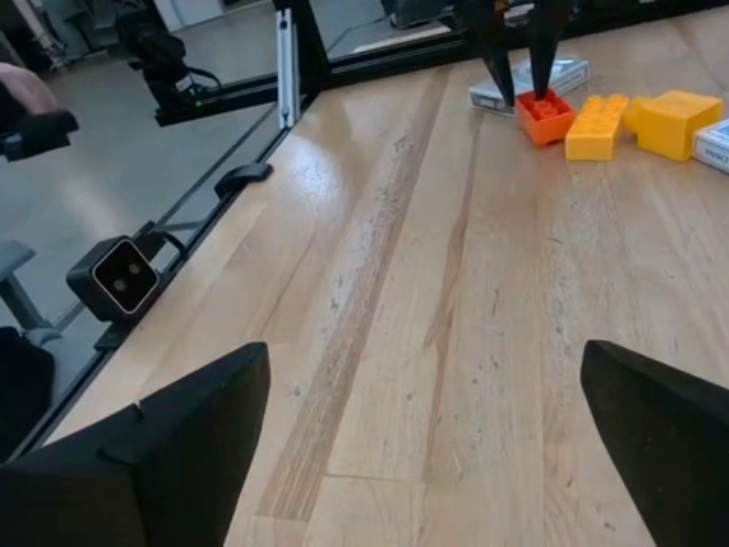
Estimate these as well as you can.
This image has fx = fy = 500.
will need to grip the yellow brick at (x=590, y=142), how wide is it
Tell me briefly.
About 3.2 cm, judging by the image.
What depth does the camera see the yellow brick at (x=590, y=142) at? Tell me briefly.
Maybe 34.5 cm.
